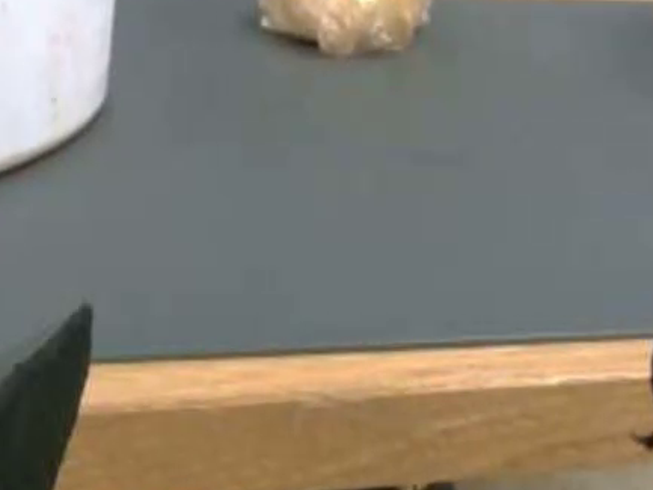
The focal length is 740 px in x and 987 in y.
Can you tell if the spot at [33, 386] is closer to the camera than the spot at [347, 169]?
yep
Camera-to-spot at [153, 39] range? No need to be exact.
416mm
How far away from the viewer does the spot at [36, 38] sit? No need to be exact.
261mm
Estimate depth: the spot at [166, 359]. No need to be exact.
192mm
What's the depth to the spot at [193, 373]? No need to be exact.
190mm
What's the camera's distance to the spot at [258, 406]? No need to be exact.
187mm
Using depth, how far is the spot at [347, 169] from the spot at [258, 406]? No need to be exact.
118mm
